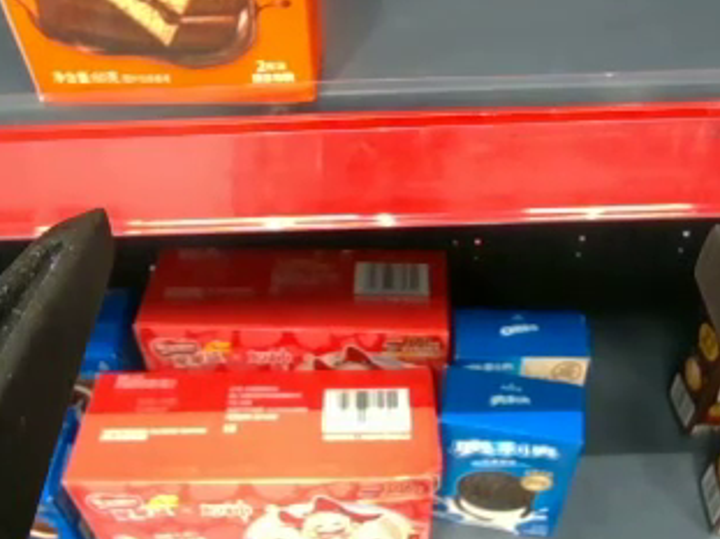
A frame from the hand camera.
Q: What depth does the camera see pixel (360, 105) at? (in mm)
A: 269 millimeters
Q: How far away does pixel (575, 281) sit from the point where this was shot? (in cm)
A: 75.8 centimeters
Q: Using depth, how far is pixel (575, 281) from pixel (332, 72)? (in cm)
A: 53.0 centimeters
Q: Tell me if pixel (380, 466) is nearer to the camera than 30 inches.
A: Yes
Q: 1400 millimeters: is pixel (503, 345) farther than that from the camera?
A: No
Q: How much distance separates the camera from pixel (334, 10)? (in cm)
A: 31.5 centimeters
